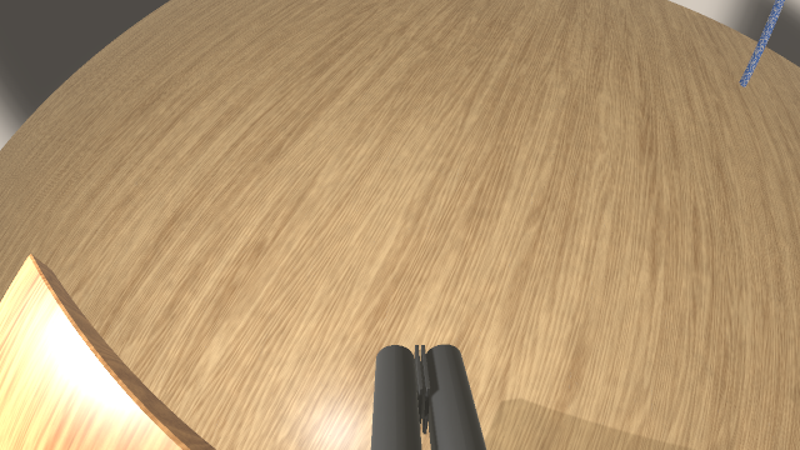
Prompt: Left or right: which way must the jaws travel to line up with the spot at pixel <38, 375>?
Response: Left, no doubt.

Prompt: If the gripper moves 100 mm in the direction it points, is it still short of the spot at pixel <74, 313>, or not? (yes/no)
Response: no

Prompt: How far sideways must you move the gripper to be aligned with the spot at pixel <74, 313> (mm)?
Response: I'd say 215 mm left.

